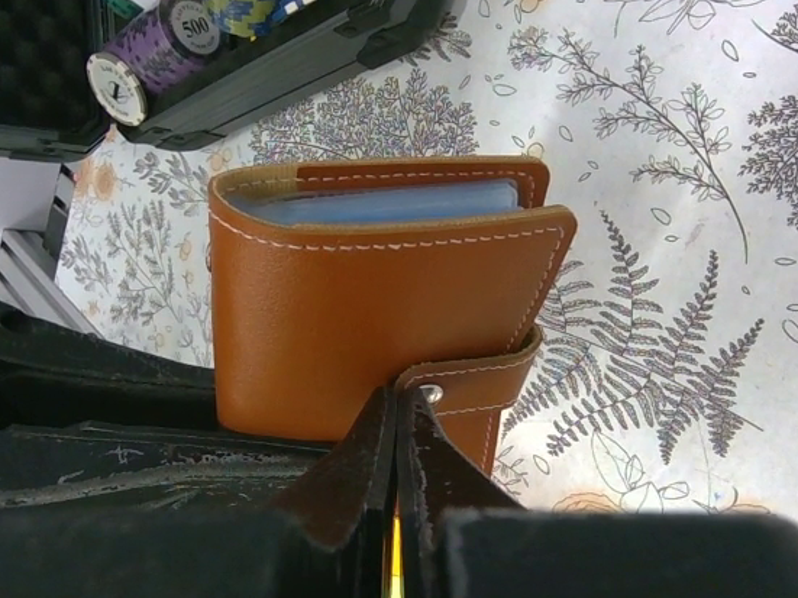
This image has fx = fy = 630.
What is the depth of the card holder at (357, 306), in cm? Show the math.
Actual size ≈ 7.1 cm
Edge pixels: (212, 321), (537, 311)
Size in pixels = √((537 − 212)² + (321 − 311)²) = 325 px
Depth = focal length × actual size / size in pixels = 630 × 7.1 / 325 = 13.8 cm
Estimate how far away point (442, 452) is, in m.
0.100
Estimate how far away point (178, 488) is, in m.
0.136
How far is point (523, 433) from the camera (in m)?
0.264
